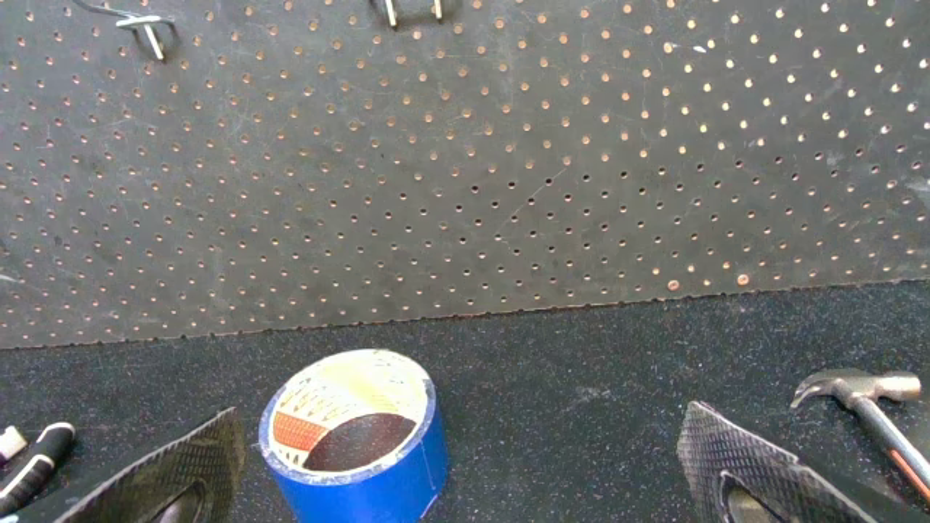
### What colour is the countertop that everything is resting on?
Black with pale specks

### I'm trying to aim at the tape at pixel column 353, row 435 — tell me the sideways and up/down shift. (Unit: centimeters)
left: 6.9 cm, down: 15.4 cm

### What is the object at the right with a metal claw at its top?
It is a claw hammer.

### Given the gripper's current pointing direction, how far ahead of the fingertips is the tape at pixel column 353, row 435? (Unit: centimeters)
about 13.1 cm

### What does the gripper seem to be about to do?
It seems to be approaching the roll of tape, perhaps to pick it up.

